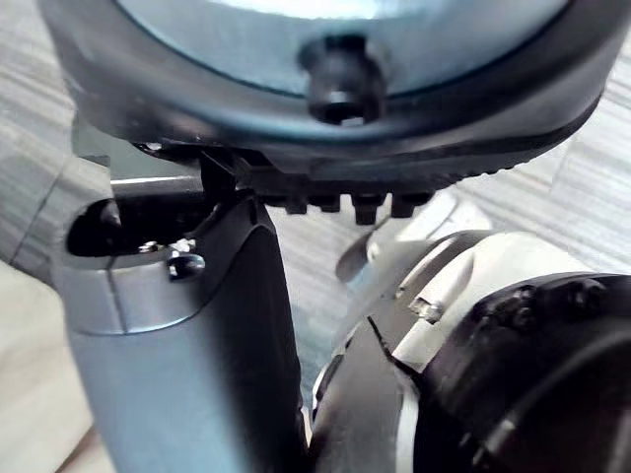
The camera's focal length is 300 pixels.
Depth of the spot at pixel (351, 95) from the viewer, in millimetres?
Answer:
The spot at pixel (351, 95) sits about 46 mm away.
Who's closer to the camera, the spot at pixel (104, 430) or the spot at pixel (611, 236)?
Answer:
The spot at pixel (104, 430).
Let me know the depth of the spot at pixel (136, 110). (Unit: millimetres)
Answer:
About 52 mm.
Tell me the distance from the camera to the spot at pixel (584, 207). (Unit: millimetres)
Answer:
It's about 543 mm away.
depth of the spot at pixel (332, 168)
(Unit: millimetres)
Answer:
Somewhere near 68 mm.
